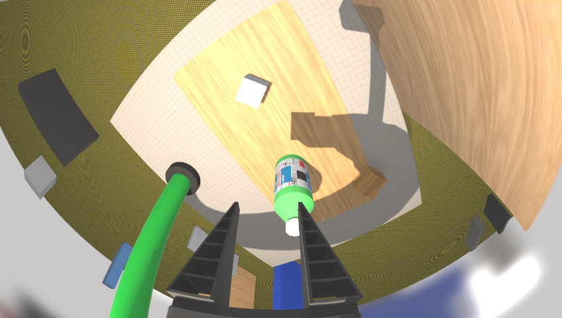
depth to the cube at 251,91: 31.3 cm
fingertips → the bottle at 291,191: 18.4 cm
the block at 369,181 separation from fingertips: 34.7 cm
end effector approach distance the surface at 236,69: 26.2 cm
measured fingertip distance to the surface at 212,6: 34.2 cm
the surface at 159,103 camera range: 36.1 cm
